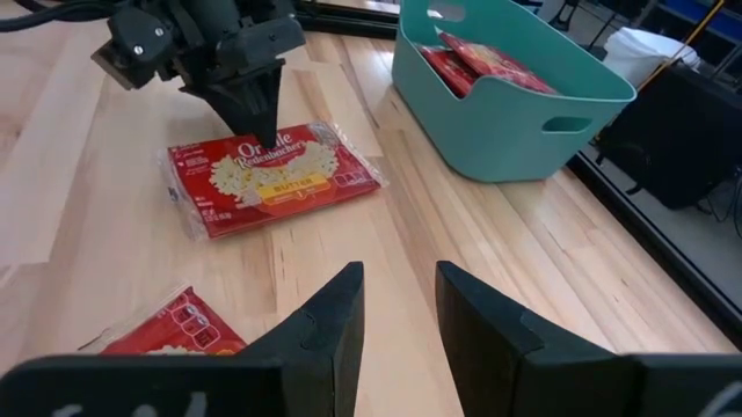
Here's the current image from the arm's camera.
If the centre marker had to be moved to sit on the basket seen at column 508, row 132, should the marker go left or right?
Right
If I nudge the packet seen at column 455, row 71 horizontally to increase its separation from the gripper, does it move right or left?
Right
